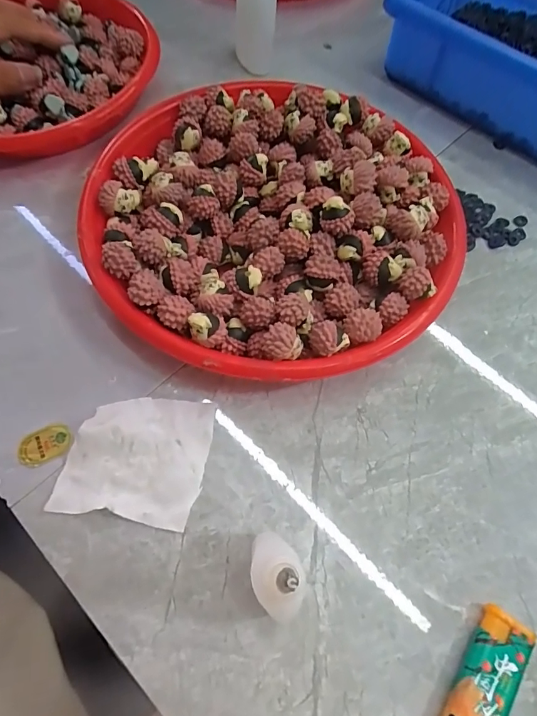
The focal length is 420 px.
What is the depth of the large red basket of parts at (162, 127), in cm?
27.0
